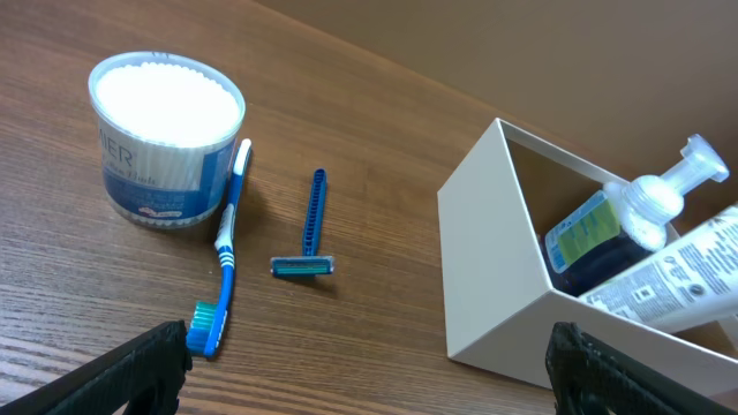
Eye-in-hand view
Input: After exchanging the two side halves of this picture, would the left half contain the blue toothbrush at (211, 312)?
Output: no
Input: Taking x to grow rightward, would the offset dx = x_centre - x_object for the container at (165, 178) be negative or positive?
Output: positive
